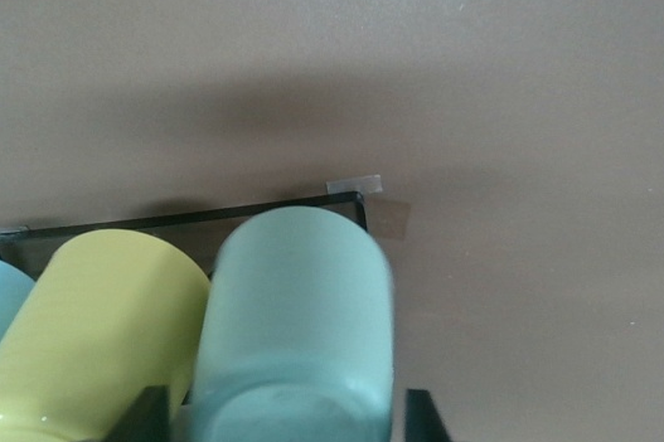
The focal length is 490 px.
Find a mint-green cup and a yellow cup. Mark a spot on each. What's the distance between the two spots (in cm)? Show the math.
Mint-green cup: at (295, 330), depth ≈ 13.5 cm
Yellow cup: at (81, 343), depth ≈ 14.9 cm
Gap in the image plane ≈ 6.7 cm
Depth gap = 14.9 - 13.5 = 1.4 cm
Straight-line distance = √(gap in the image plane² + depth gap²) = √(6.7² + 1.4²) = 6.8 cm
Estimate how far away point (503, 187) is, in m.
0.27
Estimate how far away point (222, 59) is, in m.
0.25
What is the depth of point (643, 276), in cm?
29.0
